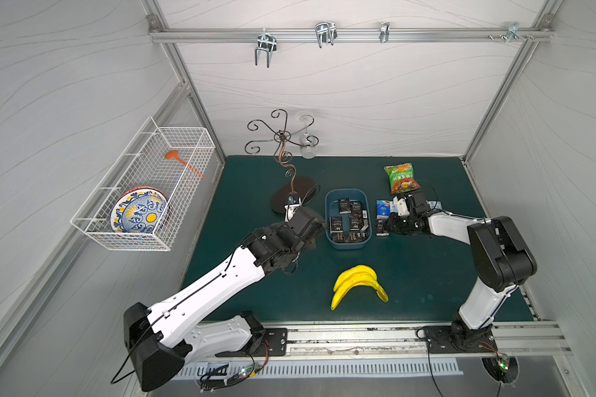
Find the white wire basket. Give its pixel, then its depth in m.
(144, 198), 0.629 m
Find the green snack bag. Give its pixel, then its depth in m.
(401, 177), 1.100 m
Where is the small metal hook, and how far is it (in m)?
(383, 36), 0.793 m
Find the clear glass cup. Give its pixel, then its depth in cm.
(308, 151), 101.4 cm
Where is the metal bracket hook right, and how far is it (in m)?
(513, 32), 0.781 m
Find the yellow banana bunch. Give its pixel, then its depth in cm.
(360, 274), 82.1 cm
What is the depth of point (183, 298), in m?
0.425
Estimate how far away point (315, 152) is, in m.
1.015
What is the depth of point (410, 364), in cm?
72.0
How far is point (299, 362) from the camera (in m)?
0.723
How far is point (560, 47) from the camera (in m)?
0.791
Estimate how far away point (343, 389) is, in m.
0.685
